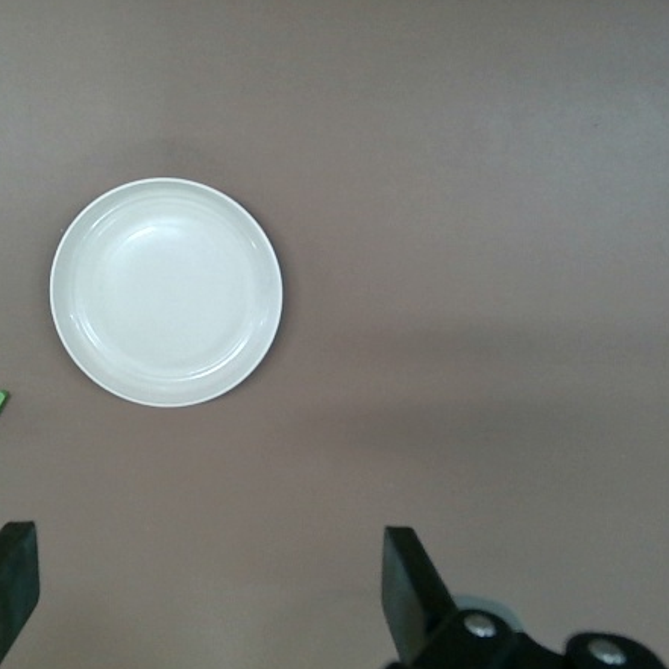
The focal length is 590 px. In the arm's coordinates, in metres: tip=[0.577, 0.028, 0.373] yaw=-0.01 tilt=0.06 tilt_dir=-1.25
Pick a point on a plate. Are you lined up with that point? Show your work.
Plate: at (167, 293)
Going straight down, the gripper lands at: (230, 322)
Error right in the picture ≈ -0.055 m
Error up in the picture ≈ 0.026 m
Picture right, in the arm's axes = (cos(yaw), sin(yaw)) = (cos(-0.01), sin(-0.01)) = (1.000, -0.010)
Picture up, in the arm's axes = (-sin(yaw), cos(yaw)) = (0.010, 1.000)
Move = error right · picture right + error up · picture up = -0.055 · (1.000, -0.010) + 0.026 · (0.010, 1.000) = (-0.055, 0.027) m
Goal = tip + move = (0.577, 0.028) + (-0.055, 0.027) = (0.522, 0.055) m
Length of the move = √((-0.055)² + 0.027²) = 0.061 m
Lined up (within 0.02 m)? 0.061 ≥ 0.02, so no
